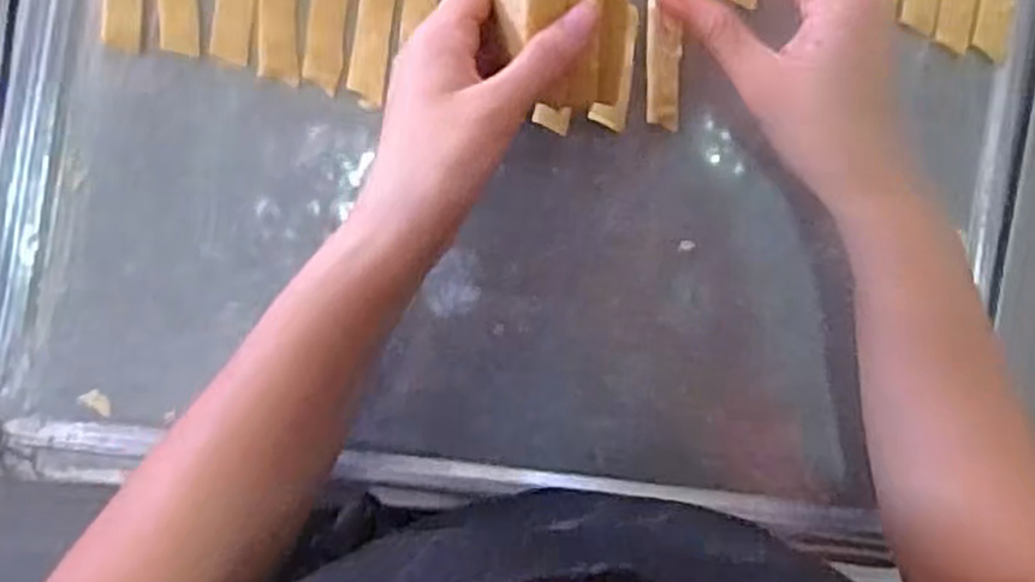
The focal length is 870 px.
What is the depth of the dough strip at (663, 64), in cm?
41.6
